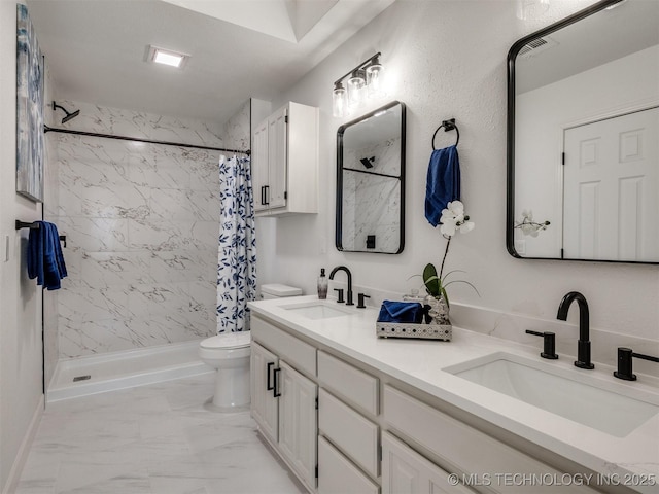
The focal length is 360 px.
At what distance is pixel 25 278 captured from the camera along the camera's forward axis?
6.71 feet

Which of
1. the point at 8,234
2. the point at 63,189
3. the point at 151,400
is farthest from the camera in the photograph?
the point at 63,189

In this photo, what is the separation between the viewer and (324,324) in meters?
1.65

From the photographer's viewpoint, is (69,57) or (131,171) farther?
(131,171)

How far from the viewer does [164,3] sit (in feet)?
6.59

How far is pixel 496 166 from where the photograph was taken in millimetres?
1460

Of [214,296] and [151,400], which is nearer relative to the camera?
[151,400]

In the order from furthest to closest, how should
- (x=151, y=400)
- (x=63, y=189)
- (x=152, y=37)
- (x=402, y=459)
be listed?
(x=63, y=189) → (x=151, y=400) → (x=152, y=37) → (x=402, y=459)

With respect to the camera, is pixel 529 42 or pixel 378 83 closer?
pixel 529 42

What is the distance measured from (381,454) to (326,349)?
44cm

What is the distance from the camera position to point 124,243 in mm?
3746

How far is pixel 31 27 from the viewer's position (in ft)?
6.73

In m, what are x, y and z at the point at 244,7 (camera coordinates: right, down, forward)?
(-0.53, -1.49, 2.23)

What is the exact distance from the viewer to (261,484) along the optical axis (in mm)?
1843

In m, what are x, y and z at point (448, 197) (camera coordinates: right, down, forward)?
(0.53, -0.22, 1.60)

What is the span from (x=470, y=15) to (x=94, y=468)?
9.68ft

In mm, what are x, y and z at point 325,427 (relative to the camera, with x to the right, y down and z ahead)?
(-15, 755, 1499)

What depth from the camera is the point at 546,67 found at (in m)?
1.30

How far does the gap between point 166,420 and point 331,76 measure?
266 centimetres

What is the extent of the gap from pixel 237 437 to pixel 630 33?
2.67 meters

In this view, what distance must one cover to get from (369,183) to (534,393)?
4.56 ft

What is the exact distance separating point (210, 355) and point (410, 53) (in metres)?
2.32

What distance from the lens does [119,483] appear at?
184cm
